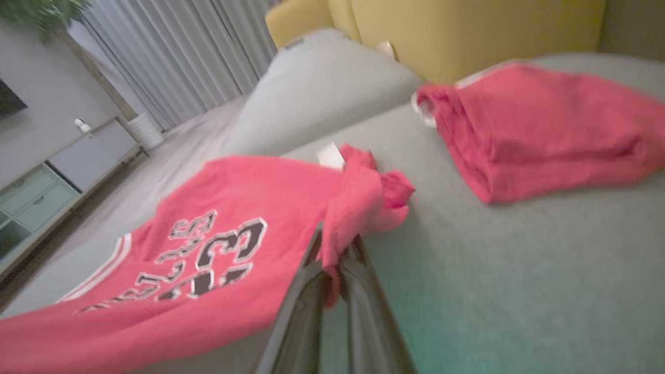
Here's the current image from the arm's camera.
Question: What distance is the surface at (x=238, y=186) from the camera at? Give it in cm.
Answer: I'd estimate 29.1 centimeters.

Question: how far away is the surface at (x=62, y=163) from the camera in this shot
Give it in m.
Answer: Around 1.891 meters.

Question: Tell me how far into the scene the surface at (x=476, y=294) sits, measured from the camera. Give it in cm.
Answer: Approximately 14.6 centimeters.

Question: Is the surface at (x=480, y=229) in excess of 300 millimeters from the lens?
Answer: no

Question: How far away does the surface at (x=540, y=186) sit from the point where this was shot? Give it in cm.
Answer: 17.1 centimeters or so.

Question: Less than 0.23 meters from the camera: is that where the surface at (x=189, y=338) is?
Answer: yes

